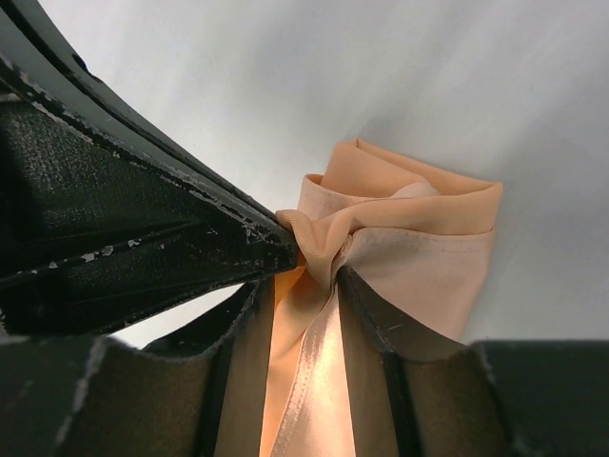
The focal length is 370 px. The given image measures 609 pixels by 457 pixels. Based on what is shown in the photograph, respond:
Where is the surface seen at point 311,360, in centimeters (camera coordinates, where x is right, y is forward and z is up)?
(0.1, 16.8, -6.1)

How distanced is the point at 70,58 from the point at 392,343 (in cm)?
10.2

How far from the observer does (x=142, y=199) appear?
96mm

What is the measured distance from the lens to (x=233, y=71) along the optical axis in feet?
0.74

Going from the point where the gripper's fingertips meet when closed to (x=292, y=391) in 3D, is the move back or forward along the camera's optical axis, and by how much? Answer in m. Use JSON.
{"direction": "forward", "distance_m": 0.025}

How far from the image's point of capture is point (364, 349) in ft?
0.27

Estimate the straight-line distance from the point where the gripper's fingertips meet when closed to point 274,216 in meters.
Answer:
0.03

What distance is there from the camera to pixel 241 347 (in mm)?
81

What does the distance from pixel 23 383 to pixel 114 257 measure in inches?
2.84

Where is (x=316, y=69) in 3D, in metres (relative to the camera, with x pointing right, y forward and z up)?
(0.003, 0.193, 0.079)

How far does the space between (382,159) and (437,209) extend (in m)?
0.04

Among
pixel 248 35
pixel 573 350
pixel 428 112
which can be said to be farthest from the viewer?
pixel 248 35

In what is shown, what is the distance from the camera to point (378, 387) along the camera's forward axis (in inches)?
2.62

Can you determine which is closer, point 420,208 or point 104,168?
point 104,168

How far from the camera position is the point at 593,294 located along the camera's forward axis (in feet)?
0.44

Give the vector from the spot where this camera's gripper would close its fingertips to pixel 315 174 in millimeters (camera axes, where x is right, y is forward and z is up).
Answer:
(4, 37, 41)

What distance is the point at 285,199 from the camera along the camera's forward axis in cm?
20.9

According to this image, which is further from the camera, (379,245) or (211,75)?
(211,75)

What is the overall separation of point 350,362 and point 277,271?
3.8 cm

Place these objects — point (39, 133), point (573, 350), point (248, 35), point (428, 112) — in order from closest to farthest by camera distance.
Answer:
1. point (573, 350)
2. point (39, 133)
3. point (428, 112)
4. point (248, 35)

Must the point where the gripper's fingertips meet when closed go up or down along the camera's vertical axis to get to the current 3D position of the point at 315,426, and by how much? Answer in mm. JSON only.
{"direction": "down", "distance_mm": 81}

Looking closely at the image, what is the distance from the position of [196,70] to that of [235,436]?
0.23m

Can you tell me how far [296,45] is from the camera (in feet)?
0.65

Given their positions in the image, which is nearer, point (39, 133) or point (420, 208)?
point (39, 133)

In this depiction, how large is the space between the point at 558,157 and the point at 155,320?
27.9 centimetres

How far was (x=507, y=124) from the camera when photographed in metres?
0.14

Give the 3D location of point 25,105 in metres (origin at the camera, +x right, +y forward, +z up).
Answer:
(-0.057, 0.075, 0.024)
